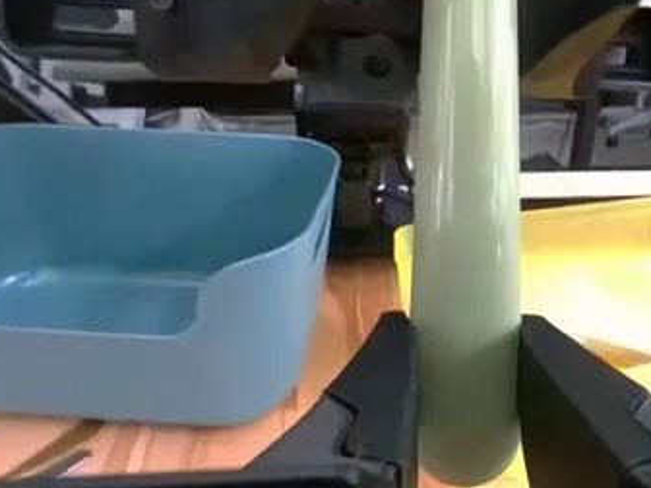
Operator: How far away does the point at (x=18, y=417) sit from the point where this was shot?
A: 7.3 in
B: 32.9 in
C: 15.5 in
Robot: C
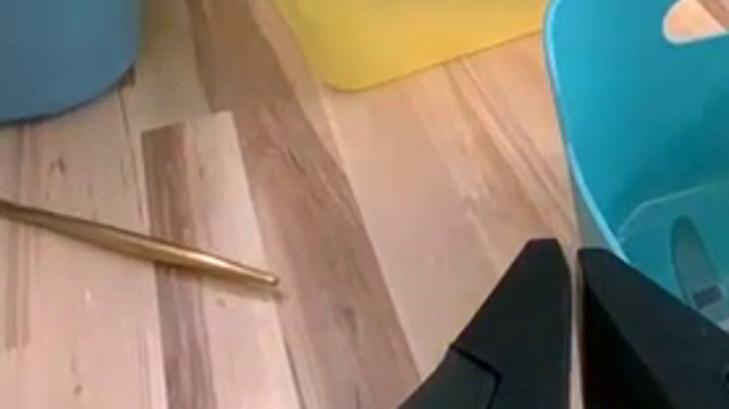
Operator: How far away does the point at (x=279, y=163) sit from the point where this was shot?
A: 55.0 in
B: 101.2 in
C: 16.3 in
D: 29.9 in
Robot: C
